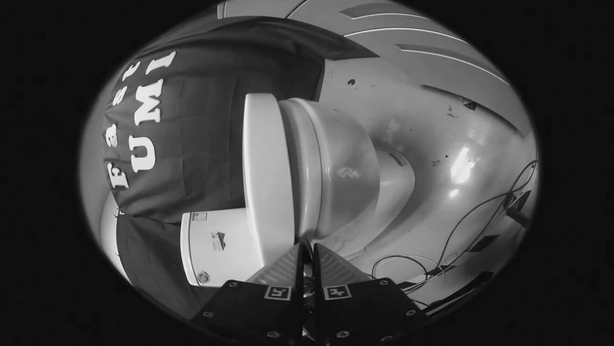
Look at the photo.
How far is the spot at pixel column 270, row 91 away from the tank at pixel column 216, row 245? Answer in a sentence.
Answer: Measured in 3D, the distance from the spot at pixel column 270, row 91 to the tank at pixel column 216, row 245 is 96.9 cm.
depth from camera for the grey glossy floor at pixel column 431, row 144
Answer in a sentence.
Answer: In this image, the depth of the grey glossy floor at pixel column 431, row 144 is roughly 29.6 cm.
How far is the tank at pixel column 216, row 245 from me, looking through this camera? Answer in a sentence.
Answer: The tank at pixel column 216, row 245 has a depth from the camera of 38.9 cm.
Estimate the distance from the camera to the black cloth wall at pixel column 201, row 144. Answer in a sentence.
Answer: Relative to the camera, the black cloth wall at pixel column 201, row 144 sits at a depth of 81.8 cm.
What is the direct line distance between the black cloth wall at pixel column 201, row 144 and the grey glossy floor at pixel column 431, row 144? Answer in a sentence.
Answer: The real-world distance between the black cloth wall at pixel column 201, row 144 and the grey glossy floor at pixel column 431, row 144 is approximately 114.9 cm.
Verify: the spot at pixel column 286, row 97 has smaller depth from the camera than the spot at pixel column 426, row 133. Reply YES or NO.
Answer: NO
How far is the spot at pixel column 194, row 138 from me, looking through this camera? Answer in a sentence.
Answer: Measured from the camera, the spot at pixel column 194, row 138 is 77.9 cm away.
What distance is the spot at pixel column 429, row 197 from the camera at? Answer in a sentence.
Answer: The picture puts the spot at pixel column 429, row 197 at a depth of 30.0 cm.
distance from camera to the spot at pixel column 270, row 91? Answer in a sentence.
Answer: The scene depth at the spot at pixel column 270, row 91 is 81.5 cm.
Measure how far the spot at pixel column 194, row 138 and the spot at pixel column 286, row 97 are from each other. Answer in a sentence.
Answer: The Euclidean distance from the spot at pixel column 194, row 138 to the spot at pixel column 286, row 97 measures 66.8 cm.
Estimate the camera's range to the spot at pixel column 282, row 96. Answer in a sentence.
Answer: The spot at pixel column 282, row 96 is at a depth of 86.5 cm.
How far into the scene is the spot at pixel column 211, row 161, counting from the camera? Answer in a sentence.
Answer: The picture puts the spot at pixel column 211, row 161 at a depth of 90.2 cm.
